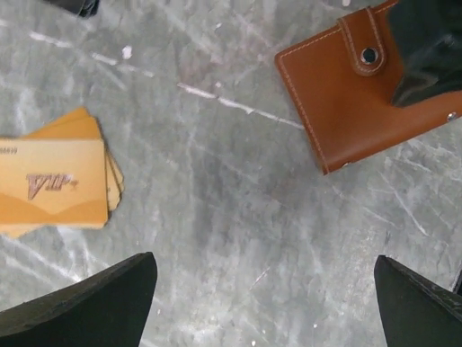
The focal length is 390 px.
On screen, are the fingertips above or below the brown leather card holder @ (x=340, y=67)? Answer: Below.
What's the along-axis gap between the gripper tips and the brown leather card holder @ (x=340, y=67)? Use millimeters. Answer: 138 mm.
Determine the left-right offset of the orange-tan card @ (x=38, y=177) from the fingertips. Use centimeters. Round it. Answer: Left 15 cm.
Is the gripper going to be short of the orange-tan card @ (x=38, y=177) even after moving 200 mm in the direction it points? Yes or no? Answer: No.
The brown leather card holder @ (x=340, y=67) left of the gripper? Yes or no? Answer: No.
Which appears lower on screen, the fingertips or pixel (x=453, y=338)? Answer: Pixel (x=453, y=338).
